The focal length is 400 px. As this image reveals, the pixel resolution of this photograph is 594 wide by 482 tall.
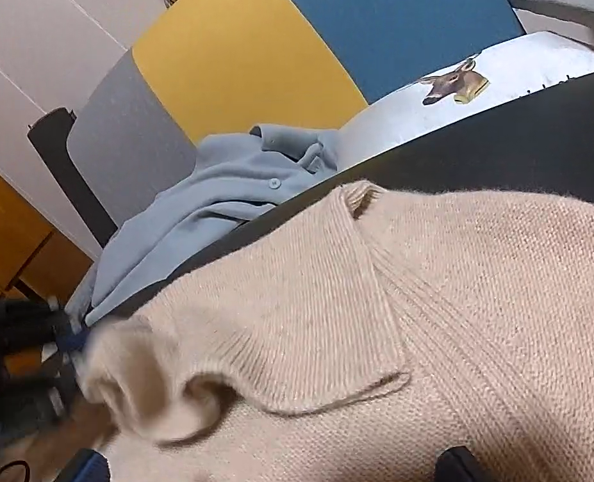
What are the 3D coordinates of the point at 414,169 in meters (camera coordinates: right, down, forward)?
(0.080, -0.052, 0.262)

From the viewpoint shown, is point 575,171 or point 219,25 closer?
point 575,171

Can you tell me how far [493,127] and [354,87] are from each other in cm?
54.0

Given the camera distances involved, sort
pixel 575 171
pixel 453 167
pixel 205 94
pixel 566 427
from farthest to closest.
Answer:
pixel 205 94, pixel 453 167, pixel 575 171, pixel 566 427

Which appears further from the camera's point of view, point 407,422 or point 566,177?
point 566,177

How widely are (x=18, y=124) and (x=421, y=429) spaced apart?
62.64 inches

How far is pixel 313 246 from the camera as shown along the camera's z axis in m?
0.216

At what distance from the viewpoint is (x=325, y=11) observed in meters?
0.678

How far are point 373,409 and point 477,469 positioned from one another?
0.051m

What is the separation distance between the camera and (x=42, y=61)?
1018mm

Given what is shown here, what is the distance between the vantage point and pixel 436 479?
90 millimetres

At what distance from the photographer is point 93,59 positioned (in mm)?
1022

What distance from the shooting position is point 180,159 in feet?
2.970

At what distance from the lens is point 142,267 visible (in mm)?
713

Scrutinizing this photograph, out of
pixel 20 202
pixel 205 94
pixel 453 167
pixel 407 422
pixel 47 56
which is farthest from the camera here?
pixel 20 202

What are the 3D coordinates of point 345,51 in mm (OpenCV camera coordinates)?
(96, -377, 706)

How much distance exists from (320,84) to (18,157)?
1.229 m

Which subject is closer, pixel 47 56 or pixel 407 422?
pixel 407 422

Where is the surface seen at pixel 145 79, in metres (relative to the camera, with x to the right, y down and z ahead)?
(-0.343, -0.405, 0.839)

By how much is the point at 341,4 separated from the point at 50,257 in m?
1.361

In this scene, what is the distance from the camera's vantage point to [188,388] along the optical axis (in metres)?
0.168

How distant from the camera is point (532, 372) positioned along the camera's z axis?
0.103m

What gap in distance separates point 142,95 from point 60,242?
35.81 inches
